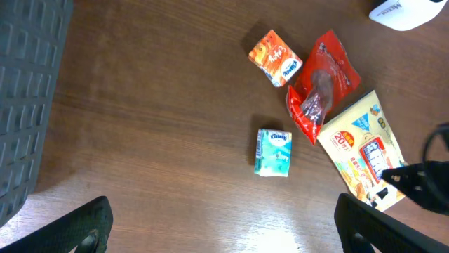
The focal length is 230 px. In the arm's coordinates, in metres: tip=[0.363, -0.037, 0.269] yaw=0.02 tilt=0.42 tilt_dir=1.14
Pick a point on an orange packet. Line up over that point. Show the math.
Orange packet: at (271, 55)
Spot straight below the gripper: (191, 133)
Gap right in the image ≈ 0.121 m
Gap up in the image ≈ 0.123 m
Image right, in the arm's axes = (cos(yaw), sin(yaw)) = (cos(0.02), sin(0.02)) = (1.000, 0.020)
Image up, in the arm's axes = (-sin(yaw), cos(yaw)) = (-0.020, 1.000)
Move = gap right · image right + gap up · image up = 0.121 · (1.000, 0.020) + 0.123 · (-0.020, 1.000) = (0.119, 0.125) m
Target = tip + move = (0.363, -0.037) + (0.119, 0.125) = (0.482, 0.088) m
Length of the move = √(0.119² + 0.125²) = 0.173 m
Lined up before moving (within 0.02 m)? 0.173 ≥ 0.02, so no
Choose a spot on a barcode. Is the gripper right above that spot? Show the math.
Barcode: at (261, 132)
Spot straight below the gripper: (191, 133)
Gap right in the image ≈ 0.111 m
Gap up in the image ≈ 0.003 m
Image right, in the arm's axes = (cos(yaw), sin(yaw)) = (cos(0.02), sin(0.02)) = (1.000, 0.020)
Image up, in the arm's axes = (-sin(yaw), cos(yaw)) = (-0.020, 1.000)
Move = gap right · image right + gap up · image up = 0.111 · (1.000, 0.020) + 0.003 · (-0.020, 1.000) = (0.111, 0.005) m
Target = tip + move = (0.363, -0.037) + (0.111, 0.005) = (0.474, -0.032) m
Length of the move = √(0.111² + 0.005²) = 0.111 m
Lined up (within 0.02 m)? 0.111 ≥ 0.02, so no
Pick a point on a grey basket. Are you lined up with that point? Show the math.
Grey basket: at (35, 20)
Spot straight below the gripper: (191, 133)
Gap right in the image ≈ -0.165 m
Gap up in the image ≈ 0.132 m
Image right, in the arm's axes = (cos(yaw), sin(yaw)) = (cos(0.02), sin(0.02)) = (1.000, 0.020)
Image up, in the arm's axes = (-sin(yaw), cos(yaw)) = (-0.020, 1.000)
Move = gap right · image right + gap up · image up = -0.165 · (1.000, 0.020) + 0.132 · (-0.020, 1.000) = (-0.168, 0.129) m
Target = tip + move = (0.363, -0.037) + (-0.168, 0.129) = (0.195, 0.092) m
Length of the move = √((-0.168)² + 0.129²) = 0.212 m
Lined up (within 0.02 m)? 0.212 ≥ 0.02, so no
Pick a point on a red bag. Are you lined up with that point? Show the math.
Red bag: at (327, 80)
Spot straight below the gripper: (191, 133)
Gap right in the image ≈ 0.217 m
Gap up in the image ≈ 0.088 m
Image right, in the arm's axes = (cos(yaw), sin(yaw)) = (cos(0.02), sin(0.02)) = (1.000, 0.020)
Image up, in the arm's axes = (-sin(yaw), cos(yaw)) = (-0.020, 1.000)
Move = gap right · image right + gap up · image up = 0.217 · (1.000, 0.020) + 0.088 · (-0.020, 1.000) = (0.215, 0.092) m
Target = tip + move = (0.363, -0.037) + (0.215, 0.092) = (0.578, 0.055) m
Length of the move = √(0.215² + 0.092²) = 0.234 m
Lined up (within 0.02 m)? 0.234 ≥ 0.02, so no
